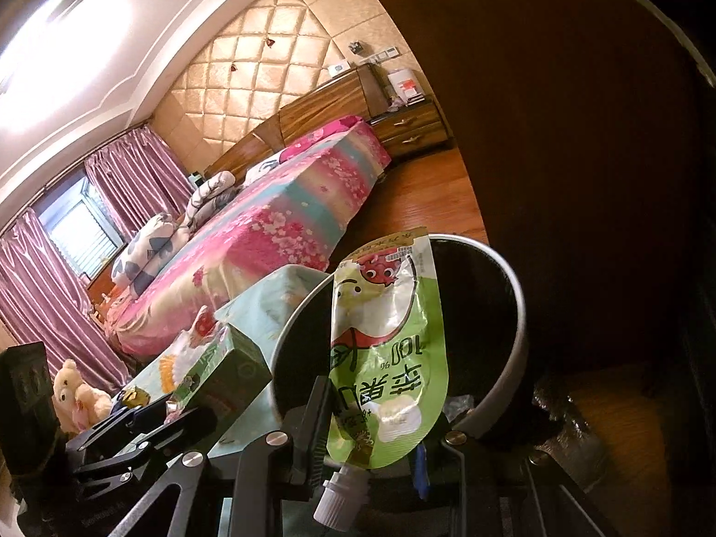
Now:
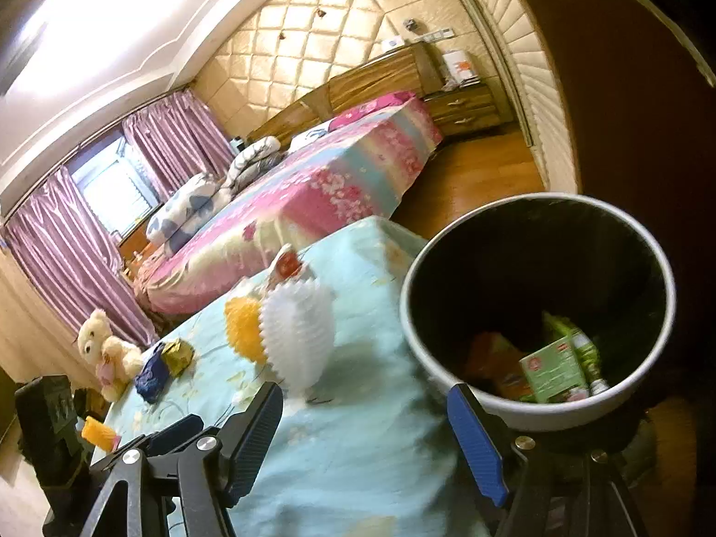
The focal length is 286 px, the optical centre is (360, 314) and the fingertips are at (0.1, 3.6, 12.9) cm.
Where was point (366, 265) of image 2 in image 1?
[266, 320]
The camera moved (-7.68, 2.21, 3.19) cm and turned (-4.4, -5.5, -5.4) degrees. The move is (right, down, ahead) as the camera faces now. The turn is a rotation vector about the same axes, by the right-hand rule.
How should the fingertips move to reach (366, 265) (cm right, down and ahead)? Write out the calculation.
In image 1: (266, 320)
Lens distortion: small
Without the rotation = (266, 320) rotated by (4.4, 5.5, 5.4) degrees = (296, 291)
Disparity in x = 296 - 366 = -70 px
Pixels from centre = 296 - 360 = -64 px
Depth = (focal length × move right - pixels from centre × move ahead) / disparity = (286 × (-7.68) - (-64) × 3.19) / (-70) = (-2196.48 - (-204.16)) / (-70) = -1992.32 / (-70) = 28.5 cm
Right of the camera = (x - centre x) × depth / focal length = (366 - 360) × 28.5 / 286 = 0.6 cm
Down from the camera = (y - centre y) × depth / focal length = (265 - 314) × 28.5 / 286 = -4.9 cm
From the fingertips = (right, down, depth) - fingertips = (0.6, -4.9, 28.5) - (0.1, 3.6, 12.9) = (0.5, -8.5, 15.6) cm
Would the fingertips close on that exact spot? no
